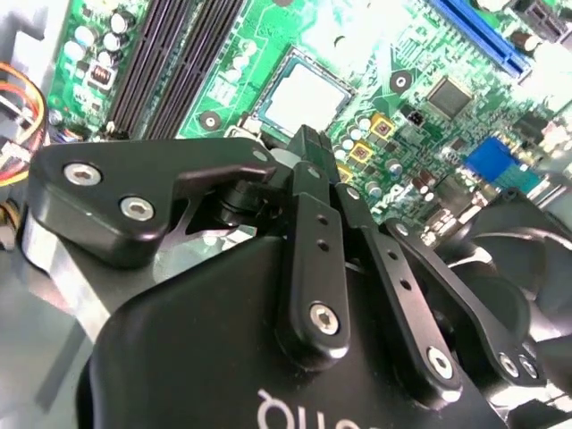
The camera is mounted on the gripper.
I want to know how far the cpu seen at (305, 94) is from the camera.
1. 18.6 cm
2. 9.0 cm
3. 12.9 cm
1

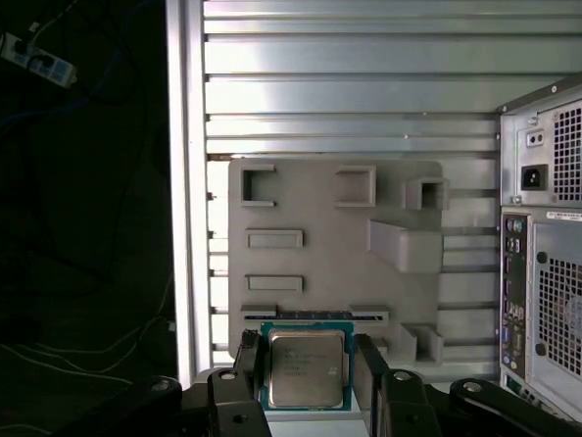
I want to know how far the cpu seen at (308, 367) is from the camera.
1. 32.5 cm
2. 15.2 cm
2

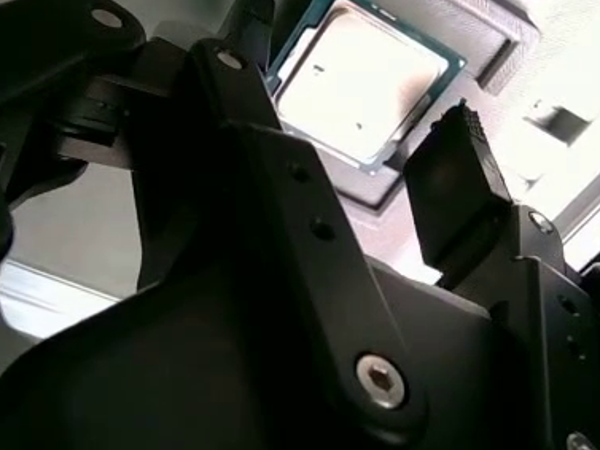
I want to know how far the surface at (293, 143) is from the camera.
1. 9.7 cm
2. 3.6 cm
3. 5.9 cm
1

